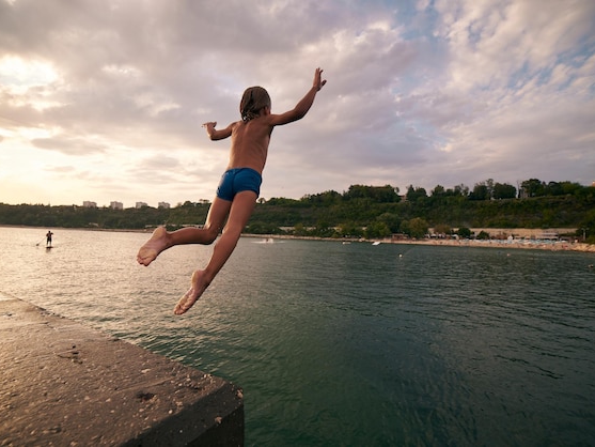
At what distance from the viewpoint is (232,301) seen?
66.1 ft

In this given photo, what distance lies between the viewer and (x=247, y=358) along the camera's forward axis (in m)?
10.7

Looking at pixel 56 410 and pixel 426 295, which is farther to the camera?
pixel 426 295

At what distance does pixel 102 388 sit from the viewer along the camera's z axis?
2.99m

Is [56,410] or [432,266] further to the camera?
[432,266]

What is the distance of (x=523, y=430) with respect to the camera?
7.66 meters

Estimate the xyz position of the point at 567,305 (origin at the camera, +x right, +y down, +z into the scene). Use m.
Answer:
(20.84, 6.31, 22.83)

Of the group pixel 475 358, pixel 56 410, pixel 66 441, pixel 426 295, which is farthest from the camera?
pixel 426 295

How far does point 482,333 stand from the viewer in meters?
15.2

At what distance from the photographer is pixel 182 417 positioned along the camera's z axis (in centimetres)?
250

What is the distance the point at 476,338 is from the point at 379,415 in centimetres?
910

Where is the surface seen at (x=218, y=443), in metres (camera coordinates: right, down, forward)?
(-0.69, 1.90, 2.53)

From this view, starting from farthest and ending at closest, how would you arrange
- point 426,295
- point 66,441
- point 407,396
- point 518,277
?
point 518,277
point 426,295
point 407,396
point 66,441

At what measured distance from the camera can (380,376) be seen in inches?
395

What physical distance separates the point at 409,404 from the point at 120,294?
20.1 meters

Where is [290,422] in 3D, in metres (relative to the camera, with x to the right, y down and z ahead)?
(-0.19, 5.00, 7.36)

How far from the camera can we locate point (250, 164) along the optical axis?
341cm

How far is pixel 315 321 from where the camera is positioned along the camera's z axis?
16026mm

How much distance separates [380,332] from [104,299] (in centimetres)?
1725

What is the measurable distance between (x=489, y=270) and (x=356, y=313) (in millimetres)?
36304

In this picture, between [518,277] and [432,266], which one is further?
[432,266]

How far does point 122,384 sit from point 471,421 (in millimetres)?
8780

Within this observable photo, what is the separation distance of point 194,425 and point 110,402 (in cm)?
91
